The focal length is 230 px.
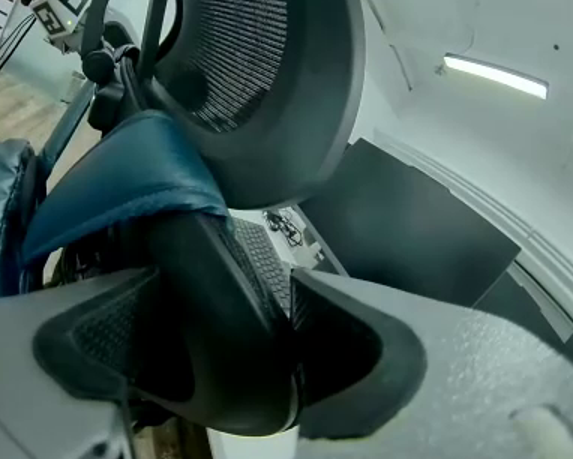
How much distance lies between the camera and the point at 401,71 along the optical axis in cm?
298.2

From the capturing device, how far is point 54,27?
4.50 inches

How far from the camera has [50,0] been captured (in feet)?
0.257

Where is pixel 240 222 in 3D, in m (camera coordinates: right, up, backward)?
(-0.131, 0.017, -0.660)

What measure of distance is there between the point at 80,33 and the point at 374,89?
142.98 inches

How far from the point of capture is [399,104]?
3374 millimetres

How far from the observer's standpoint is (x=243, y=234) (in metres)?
0.620

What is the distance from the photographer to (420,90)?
321.4 centimetres

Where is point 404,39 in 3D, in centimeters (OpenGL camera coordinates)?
(179.4, 237.2, -235.2)

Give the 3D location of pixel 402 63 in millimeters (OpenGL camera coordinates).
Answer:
(1987, 2381, -2886)

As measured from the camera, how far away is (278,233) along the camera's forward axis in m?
0.841

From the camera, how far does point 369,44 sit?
241.8 cm

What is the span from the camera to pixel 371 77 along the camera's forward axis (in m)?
2.751
